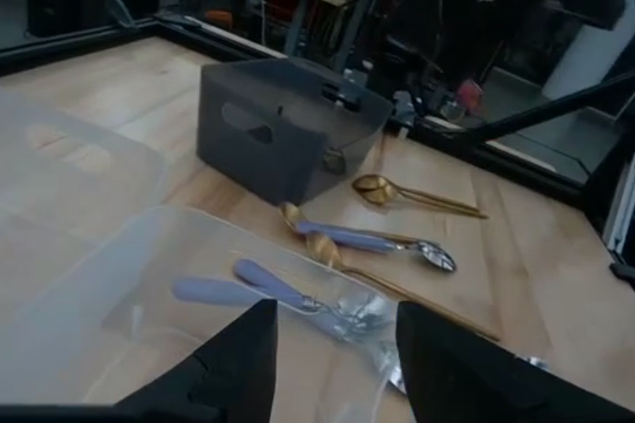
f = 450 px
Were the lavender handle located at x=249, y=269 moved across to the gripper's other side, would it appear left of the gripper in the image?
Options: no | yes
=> no
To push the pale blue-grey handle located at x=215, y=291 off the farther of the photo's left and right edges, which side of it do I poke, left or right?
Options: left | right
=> left
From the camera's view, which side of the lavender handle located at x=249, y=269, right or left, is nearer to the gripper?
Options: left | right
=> right
